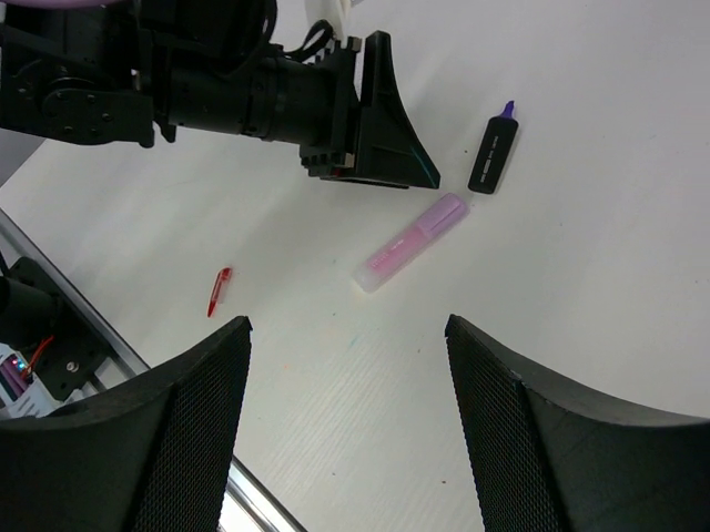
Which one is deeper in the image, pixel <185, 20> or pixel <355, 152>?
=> pixel <355, 152>
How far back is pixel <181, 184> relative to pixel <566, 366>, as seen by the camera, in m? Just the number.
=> 0.184
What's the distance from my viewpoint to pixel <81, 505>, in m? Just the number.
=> 0.060
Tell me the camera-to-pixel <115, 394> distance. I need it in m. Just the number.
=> 0.085
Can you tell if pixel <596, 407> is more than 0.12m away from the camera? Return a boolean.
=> False
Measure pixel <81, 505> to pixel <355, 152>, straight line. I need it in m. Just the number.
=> 0.269
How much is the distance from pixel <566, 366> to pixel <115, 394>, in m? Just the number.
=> 0.314
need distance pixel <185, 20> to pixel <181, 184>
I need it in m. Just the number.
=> 0.296
